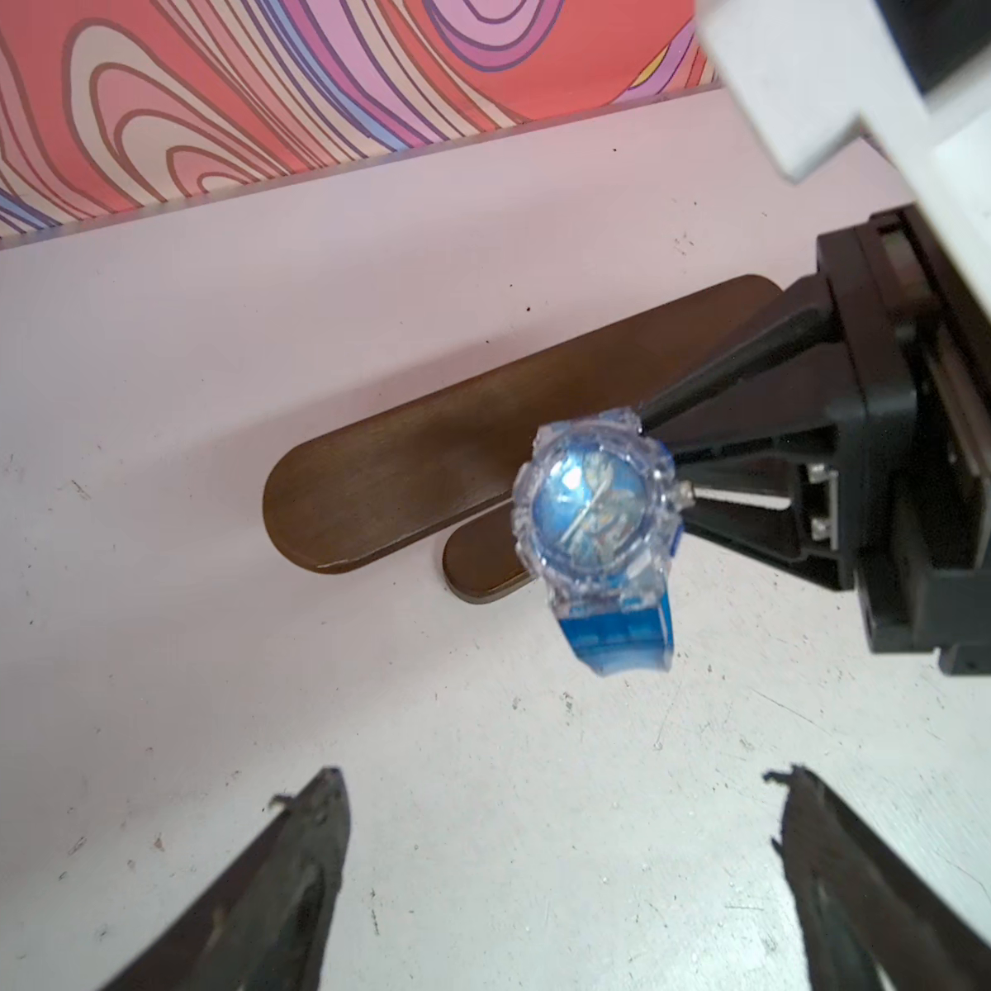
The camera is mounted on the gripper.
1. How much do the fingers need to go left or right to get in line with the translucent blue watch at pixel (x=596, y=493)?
Right 0.8 centimetres
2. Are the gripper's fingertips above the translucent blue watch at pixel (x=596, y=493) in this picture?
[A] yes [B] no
[B] no
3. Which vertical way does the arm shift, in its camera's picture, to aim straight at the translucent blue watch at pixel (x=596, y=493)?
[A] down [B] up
[B] up
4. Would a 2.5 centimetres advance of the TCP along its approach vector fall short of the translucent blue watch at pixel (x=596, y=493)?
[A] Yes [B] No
[A] Yes
